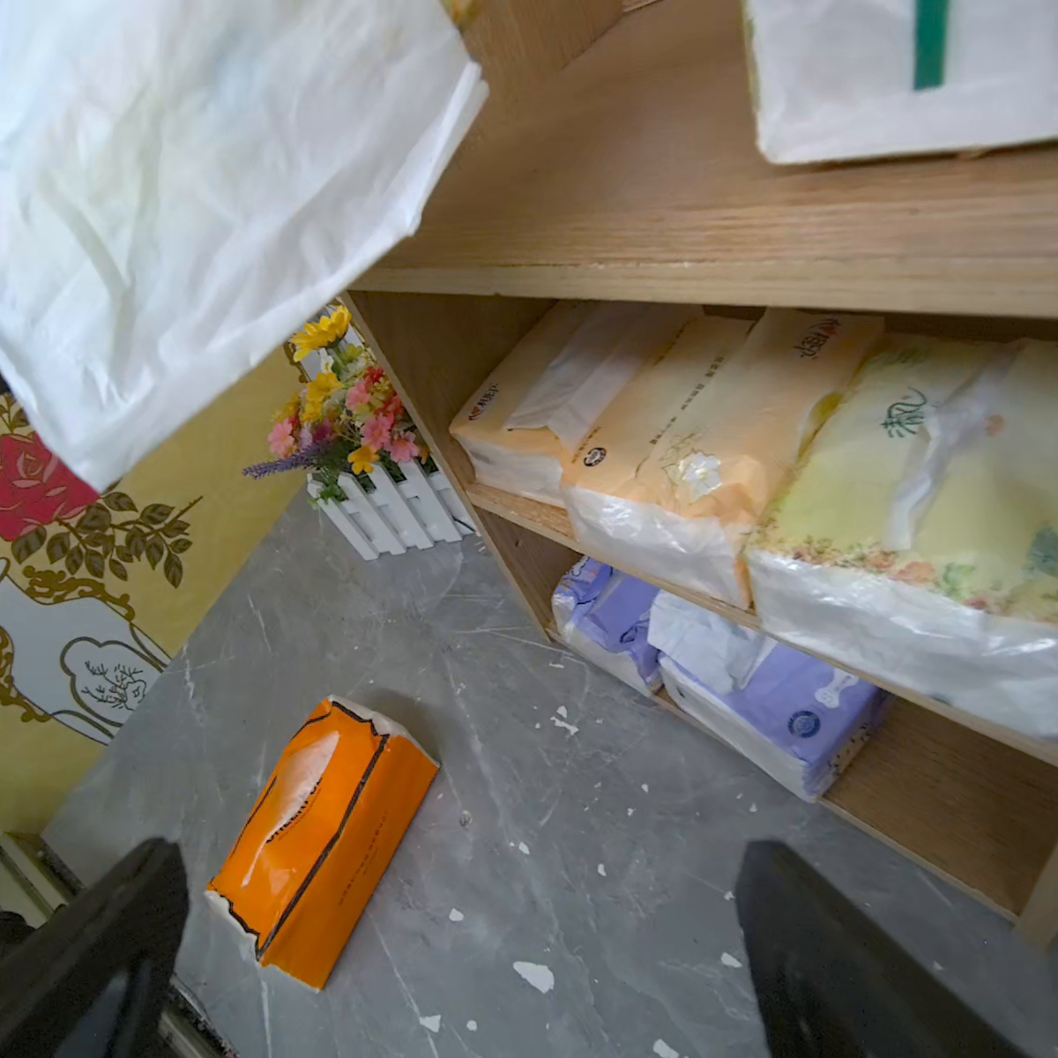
width check, the orange pack seen at (x=294, y=883) vs 7cm: is it wider
Write 1 for yes and 0 for no.
Answer:
1
i need the depth for the orange pack seen at (x=294, y=883)
[centimetres]
Answer:
37.4cm
